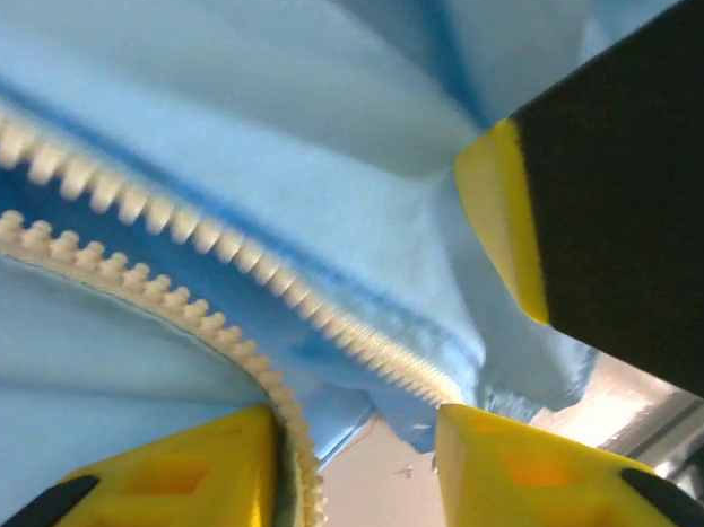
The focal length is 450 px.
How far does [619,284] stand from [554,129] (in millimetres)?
25

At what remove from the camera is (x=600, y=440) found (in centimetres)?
22.3

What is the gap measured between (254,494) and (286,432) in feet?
0.038

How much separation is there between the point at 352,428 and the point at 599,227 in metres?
0.130

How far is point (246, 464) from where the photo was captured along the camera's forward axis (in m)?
0.070

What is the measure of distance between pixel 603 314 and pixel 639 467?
2.3 centimetres

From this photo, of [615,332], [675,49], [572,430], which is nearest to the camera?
[675,49]

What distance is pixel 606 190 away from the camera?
0.201 ft

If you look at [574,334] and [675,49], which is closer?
[675,49]

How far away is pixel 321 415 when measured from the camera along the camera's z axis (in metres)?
0.161

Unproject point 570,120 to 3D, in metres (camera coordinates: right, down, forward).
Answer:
(0.030, -0.020, 0.061)

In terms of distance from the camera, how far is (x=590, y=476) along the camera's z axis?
0.063 meters

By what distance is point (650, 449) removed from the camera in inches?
9.29

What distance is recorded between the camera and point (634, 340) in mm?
67

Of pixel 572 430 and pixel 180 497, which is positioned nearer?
pixel 180 497

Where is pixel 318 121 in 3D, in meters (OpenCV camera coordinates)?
(-0.007, -0.030, 0.092)

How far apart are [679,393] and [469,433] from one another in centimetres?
23.2

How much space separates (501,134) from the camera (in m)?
0.070

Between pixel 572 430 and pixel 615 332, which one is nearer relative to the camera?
pixel 615 332

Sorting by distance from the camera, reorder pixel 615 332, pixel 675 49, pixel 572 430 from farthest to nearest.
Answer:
1. pixel 572 430
2. pixel 615 332
3. pixel 675 49

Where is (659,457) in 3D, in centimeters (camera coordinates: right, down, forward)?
(16.8, 10.6, 24.0)

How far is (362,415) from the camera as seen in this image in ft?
0.557

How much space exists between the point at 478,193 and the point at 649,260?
1.30 inches
